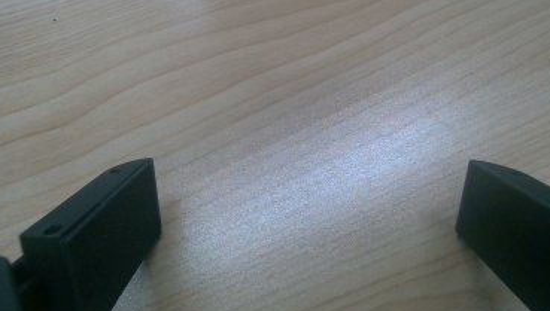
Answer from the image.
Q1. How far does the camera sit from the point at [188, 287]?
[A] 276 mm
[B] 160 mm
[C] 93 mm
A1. C

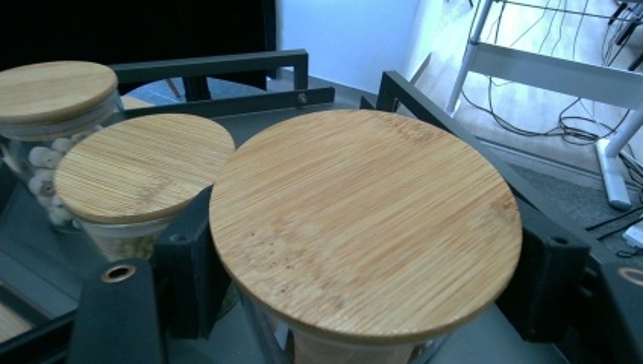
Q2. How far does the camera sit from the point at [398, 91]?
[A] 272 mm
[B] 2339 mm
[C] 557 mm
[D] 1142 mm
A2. A

